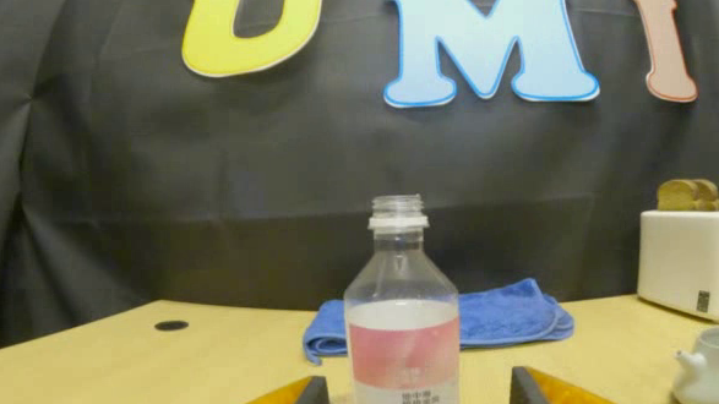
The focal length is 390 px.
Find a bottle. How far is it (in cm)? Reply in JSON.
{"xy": [402, 300], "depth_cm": 18.0}
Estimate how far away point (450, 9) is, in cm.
61.3
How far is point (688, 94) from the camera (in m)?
0.61
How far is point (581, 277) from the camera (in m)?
0.61
